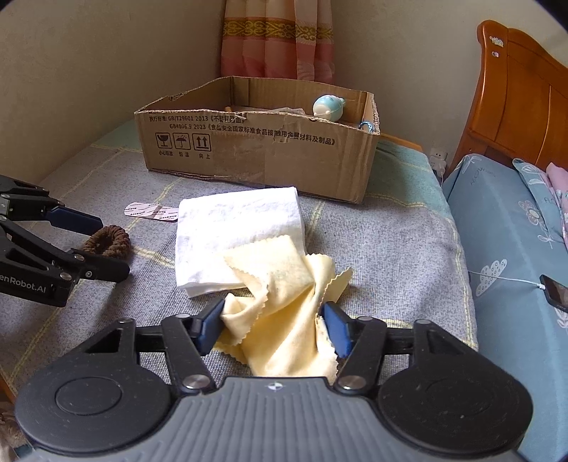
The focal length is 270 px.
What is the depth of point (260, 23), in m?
0.584
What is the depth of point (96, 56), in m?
0.305
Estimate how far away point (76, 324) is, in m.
0.145
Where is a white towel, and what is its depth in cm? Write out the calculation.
Pixel: (216, 223)
Opposite edges: (175, 249), (303, 231)
Size in the image = √((303 - 175)² + (249 - 231)²) = 129 px
Physical size ≈ 9.6 cm
Distance = focal length × physical size / size in the image = 270 × 9.6 / 129 = 20.1 cm
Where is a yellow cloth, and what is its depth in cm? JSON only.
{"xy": [275, 331], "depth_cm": 12.3}
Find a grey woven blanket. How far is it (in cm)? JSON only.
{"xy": [399, 241], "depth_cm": 21.7}
